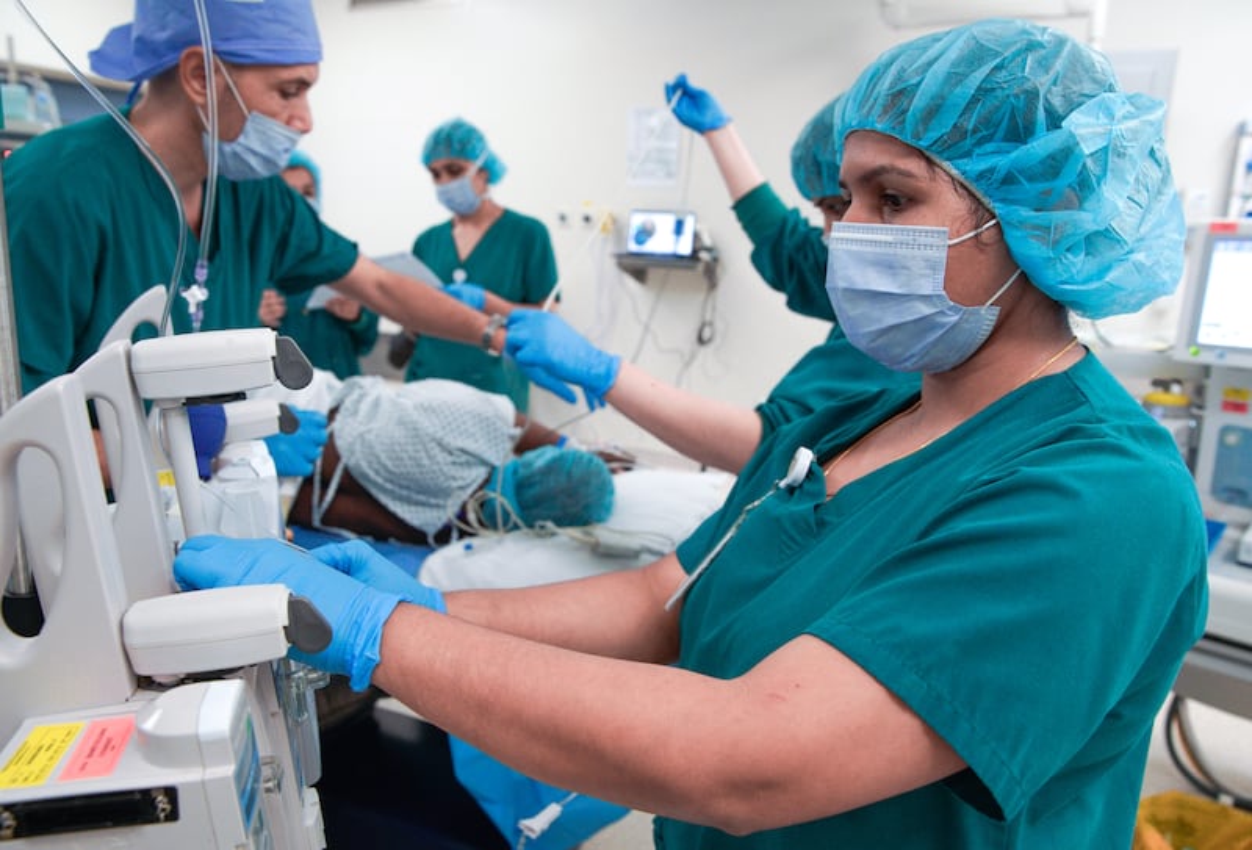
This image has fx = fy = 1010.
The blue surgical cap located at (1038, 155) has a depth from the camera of 0.815 metres.
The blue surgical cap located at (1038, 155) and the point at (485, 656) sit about 0.585 metres from each other.
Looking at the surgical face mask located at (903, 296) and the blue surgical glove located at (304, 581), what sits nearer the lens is the blue surgical glove.
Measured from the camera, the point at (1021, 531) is 0.688 metres away.
